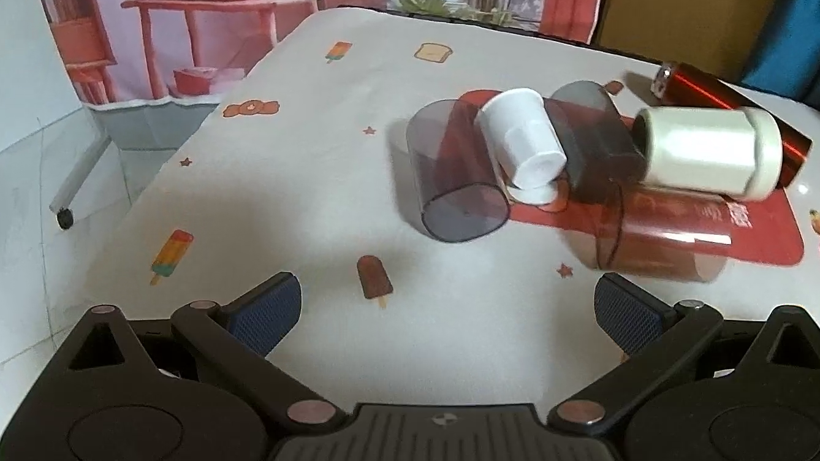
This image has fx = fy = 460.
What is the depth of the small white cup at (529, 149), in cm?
37.9
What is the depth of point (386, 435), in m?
0.06
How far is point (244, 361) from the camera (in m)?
0.07
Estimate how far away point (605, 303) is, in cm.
13.1
